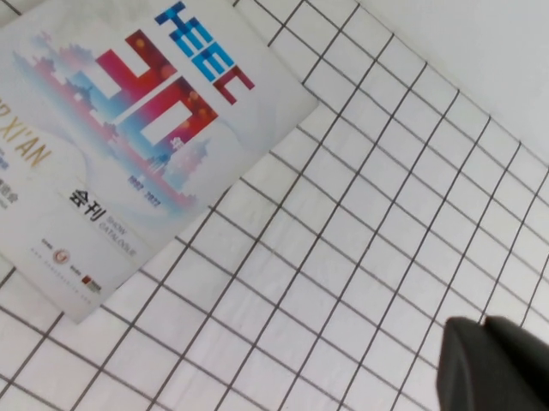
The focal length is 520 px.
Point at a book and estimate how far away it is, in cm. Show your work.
Position in the image: (140, 104)
Edges: (16, 19), (195, 217)
Size in the image = √((195 - 16)² + (217 - 19)²) = 267 px
Real size ≈ 20.6 cm
Depth = focal length · real size / size in the image = 520 · 20.6 / 267 = 40.1 cm
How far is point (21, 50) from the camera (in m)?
0.40
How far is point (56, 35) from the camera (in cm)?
41.4
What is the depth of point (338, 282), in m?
0.48
